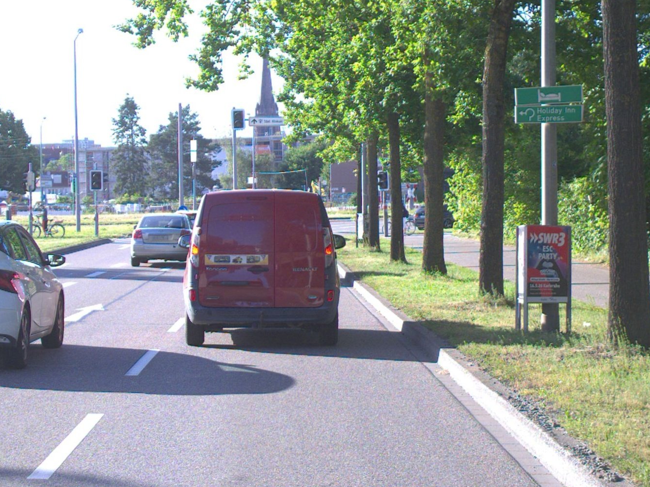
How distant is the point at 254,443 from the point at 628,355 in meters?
4.70

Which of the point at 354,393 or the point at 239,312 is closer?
the point at 354,393

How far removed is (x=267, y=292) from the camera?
1802cm

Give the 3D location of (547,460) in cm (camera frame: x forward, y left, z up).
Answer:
(1047, -139, -135)

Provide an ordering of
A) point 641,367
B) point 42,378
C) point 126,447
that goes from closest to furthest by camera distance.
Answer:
point 126,447, point 641,367, point 42,378

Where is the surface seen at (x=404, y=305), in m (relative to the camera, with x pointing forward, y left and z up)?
(25.42, -1.21, -0.93)

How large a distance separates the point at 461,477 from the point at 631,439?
1000 mm

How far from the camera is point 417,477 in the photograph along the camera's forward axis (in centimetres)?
969

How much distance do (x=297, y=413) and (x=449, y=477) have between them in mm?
3079

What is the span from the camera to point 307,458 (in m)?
10.4

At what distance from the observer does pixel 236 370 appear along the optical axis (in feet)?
52.4

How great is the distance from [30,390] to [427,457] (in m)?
4.80

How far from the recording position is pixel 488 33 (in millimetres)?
28455

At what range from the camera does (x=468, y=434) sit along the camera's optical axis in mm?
11537

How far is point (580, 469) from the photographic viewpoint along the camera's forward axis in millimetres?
9352

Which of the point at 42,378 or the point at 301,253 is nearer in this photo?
the point at 42,378

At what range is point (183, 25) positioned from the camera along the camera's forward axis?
1272 inches

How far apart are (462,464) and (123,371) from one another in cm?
623

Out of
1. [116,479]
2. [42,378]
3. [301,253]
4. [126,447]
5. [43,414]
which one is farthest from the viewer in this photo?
[301,253]

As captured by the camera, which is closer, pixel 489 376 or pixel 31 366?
pixel 489 376

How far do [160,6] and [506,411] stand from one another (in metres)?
25.3

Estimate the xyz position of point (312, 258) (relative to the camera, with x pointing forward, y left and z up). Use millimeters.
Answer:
(18059, 132, -165)

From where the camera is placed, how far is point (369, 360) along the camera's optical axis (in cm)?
1733
